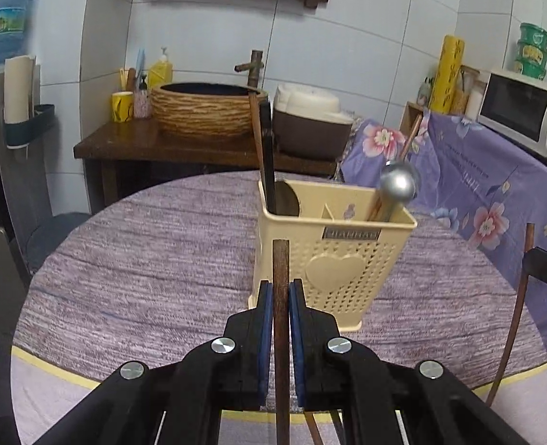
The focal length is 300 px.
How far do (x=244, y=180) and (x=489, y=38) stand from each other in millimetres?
1235

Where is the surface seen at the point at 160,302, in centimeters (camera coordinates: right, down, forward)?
(-13.3, 9.4, 32.0)

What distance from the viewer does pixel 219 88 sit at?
1.01 metres

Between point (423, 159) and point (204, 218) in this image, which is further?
point (423, 159)

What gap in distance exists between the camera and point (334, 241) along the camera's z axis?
0.24 metres

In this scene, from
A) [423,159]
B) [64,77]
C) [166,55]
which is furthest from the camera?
[166,55]

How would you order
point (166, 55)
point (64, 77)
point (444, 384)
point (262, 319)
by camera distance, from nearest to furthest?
point (444, 384) < point (262, 319) < point (64, 77) < point (166, 55)

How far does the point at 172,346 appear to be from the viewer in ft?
0.90

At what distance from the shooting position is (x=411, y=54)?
1099mm

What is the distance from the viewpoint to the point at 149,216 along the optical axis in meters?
0.46

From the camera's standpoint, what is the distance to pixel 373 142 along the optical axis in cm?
84.3

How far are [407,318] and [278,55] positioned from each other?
1086 mm

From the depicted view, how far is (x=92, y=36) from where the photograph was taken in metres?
0.64

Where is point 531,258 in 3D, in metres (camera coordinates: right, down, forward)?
(0.172, 0.026, 0.140)

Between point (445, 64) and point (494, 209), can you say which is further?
point (445, 64)

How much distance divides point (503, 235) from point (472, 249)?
0.945ft

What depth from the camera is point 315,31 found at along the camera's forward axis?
1.02 m

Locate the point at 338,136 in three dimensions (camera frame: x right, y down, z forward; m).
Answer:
(0.183, -0.242, 0.792)

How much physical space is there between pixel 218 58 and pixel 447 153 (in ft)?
3.20

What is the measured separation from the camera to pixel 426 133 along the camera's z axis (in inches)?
41.65

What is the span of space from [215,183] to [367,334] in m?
0.42

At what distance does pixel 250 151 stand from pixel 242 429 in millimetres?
699
